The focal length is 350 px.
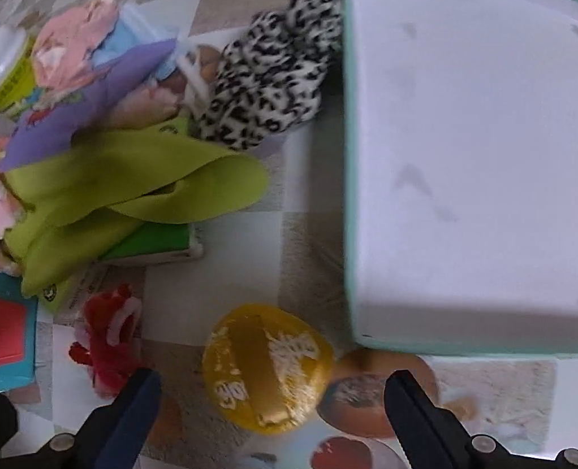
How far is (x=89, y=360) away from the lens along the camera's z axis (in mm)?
130

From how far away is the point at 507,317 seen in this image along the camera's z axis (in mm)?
125

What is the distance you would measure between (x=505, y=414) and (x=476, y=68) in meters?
0.172

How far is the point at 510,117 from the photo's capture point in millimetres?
144

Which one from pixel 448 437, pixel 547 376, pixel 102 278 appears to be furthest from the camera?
pixel 102 278

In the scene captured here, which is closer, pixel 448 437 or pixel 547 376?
pixel 448 437

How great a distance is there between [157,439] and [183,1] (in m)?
0.282

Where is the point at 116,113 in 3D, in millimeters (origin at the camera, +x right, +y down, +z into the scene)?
(-77, -58, 139)

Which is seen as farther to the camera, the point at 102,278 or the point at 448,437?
the point at 102,278

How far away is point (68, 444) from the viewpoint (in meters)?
0.058

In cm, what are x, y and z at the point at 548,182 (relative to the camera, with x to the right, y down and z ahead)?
(12.7, -3.0, 13.4)

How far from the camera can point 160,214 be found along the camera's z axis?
0.420 feet

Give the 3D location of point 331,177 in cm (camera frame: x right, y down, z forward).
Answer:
(1.9, -2.6, 15.4)

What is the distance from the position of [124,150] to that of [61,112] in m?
0.033

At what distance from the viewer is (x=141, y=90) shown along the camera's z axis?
0.487ft

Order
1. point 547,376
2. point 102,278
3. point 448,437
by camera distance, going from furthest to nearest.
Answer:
point 102,278, point 547,376, point 448,437

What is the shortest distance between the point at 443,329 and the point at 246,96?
4.95 inches

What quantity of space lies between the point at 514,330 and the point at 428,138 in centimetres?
9.4

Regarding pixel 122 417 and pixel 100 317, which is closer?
pixel 122 417

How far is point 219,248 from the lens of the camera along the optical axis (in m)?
0.155

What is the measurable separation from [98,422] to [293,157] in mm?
133

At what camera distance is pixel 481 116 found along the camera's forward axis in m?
0.147

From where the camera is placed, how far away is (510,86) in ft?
0.485
